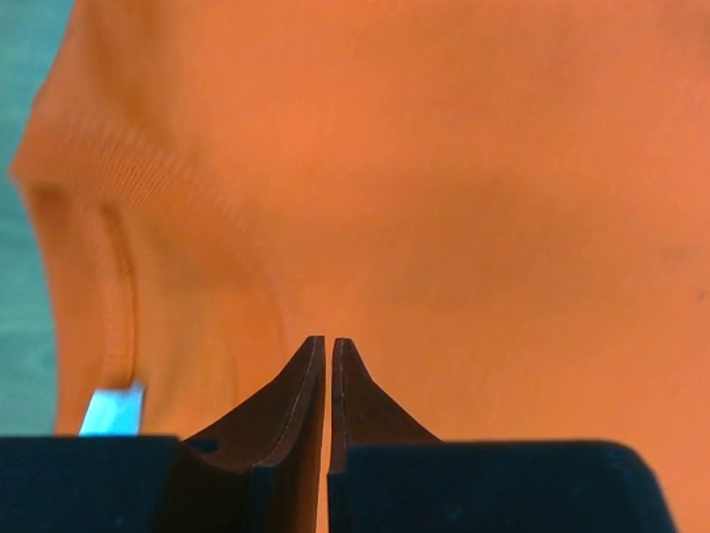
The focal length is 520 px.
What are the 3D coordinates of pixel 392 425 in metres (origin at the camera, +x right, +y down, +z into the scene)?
(0.006, 0.026, 0.083)

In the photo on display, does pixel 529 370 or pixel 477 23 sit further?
pixel 529 370

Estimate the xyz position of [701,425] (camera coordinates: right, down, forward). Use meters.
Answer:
(0.147, 0.068, 0.215)

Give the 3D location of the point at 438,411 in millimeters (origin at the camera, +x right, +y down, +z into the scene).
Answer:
(34, 59, 209)

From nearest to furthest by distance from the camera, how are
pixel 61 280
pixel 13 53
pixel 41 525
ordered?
pixel 41 525
pixel 13 53
pixel 61 280

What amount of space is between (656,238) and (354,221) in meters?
0.112

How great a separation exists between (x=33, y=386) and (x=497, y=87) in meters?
0.205

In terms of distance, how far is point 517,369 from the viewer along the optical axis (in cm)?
20.4

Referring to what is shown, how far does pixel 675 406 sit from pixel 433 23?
0.589 ft

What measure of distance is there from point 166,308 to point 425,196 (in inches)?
4.06

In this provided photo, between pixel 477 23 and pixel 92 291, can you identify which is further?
pixel 92 291

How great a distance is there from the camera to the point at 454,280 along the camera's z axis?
19.1cm

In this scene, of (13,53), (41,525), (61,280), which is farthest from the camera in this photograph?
(61,280)

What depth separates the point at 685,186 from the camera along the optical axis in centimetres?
18.4

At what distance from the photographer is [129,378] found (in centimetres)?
19.5

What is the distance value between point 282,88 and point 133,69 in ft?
0.156

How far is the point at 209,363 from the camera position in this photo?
0.198 m

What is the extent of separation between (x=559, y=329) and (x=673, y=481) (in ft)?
0.321

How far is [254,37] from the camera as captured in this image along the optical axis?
16.3cm

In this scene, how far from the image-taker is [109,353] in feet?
0.634

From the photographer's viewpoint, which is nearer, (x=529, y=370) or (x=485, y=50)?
(x=485, y=50)

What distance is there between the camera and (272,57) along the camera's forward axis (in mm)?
165

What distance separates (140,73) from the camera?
16.5cm
